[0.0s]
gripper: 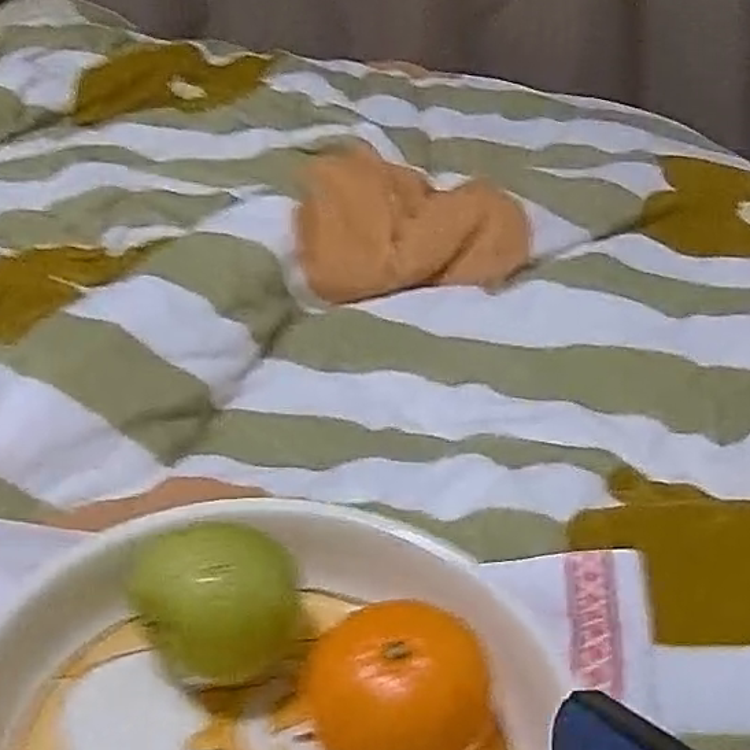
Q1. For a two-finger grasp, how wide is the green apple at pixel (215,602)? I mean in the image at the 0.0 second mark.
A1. 54 millimetres

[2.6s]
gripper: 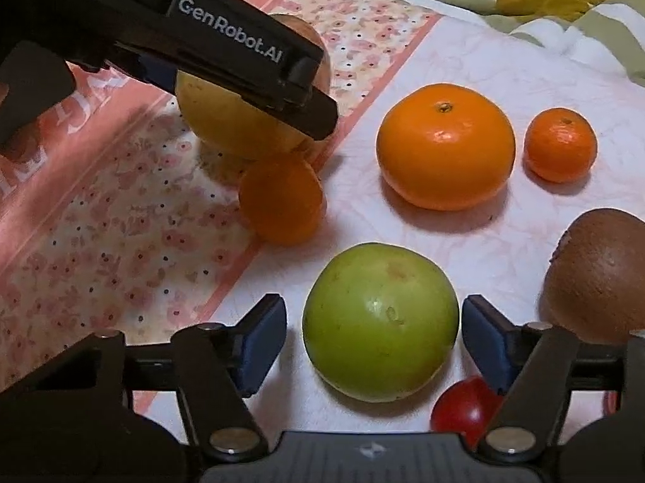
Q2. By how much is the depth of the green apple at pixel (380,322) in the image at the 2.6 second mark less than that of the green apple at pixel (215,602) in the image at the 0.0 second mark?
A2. 197 millimetres

